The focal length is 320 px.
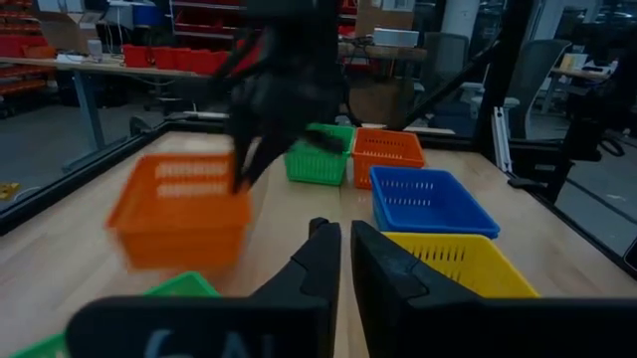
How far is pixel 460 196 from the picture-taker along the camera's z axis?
412mm

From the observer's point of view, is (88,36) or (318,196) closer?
(318,196)

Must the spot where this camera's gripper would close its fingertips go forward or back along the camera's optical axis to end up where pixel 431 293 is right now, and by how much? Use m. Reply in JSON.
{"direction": "back", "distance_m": 0.049}

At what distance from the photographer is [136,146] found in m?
0.631

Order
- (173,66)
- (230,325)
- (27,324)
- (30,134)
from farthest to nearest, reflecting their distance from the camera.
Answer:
(30,134), (173,66), (27,324), (230,325)

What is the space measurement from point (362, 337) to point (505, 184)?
471 mm

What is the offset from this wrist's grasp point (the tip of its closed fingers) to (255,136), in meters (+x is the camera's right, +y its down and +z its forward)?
(-0.073, -0.063, 0.198)

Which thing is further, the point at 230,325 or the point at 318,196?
the point at 318,196

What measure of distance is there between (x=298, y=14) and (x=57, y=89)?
197.95 inches

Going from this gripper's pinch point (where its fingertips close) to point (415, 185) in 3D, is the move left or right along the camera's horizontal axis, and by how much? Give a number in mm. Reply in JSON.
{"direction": "right", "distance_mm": 127}

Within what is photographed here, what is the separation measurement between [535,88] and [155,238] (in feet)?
5.933

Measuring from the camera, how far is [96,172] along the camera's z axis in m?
0.522

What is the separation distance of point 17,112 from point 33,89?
0.358m

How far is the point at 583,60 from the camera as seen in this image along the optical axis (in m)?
3.015

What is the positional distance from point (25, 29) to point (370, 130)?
10.887 ft

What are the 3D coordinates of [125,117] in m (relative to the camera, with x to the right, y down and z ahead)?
(-2.102, -0.702, 3.445)

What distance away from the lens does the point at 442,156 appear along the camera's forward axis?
728mm

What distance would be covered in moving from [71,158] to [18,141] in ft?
2.564

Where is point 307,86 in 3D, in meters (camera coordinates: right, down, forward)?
(-0.012, -0.082, 0.272)

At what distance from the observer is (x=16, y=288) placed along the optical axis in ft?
0.995

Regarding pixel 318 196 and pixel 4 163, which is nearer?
pixel 318 196

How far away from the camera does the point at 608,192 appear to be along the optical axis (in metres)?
2.521

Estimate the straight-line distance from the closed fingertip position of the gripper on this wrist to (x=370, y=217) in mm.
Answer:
361

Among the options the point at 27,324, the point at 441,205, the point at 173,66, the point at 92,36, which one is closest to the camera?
the point at 27,324

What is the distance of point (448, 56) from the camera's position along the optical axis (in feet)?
8.070

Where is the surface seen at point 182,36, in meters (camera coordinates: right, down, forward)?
(-1.545, -1.640, 3.572)

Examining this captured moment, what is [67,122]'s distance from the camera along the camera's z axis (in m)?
3.616
